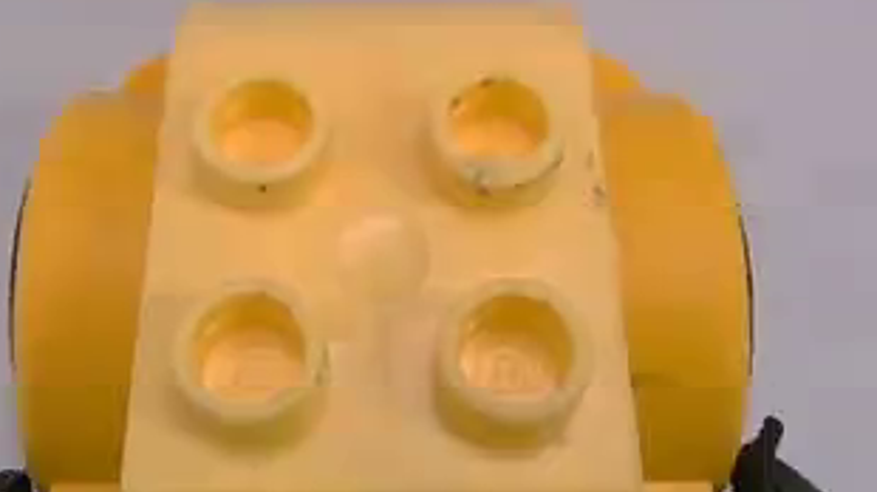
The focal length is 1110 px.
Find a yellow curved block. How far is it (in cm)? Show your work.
Position in the image: (686, 306)
Edge pixels: (660, 96), (708, 481)
Span in pixels = √((708 - 660)² + (481 - 96)²) = 388 px
Physical span ≈ 3.1 cm
Distance from the camera = focal length × physical span / span in pixels = 1110 × 3.1 / 388 = 8.9 cm
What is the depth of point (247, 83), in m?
0.080
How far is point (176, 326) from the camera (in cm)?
7.2
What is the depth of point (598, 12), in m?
0.136
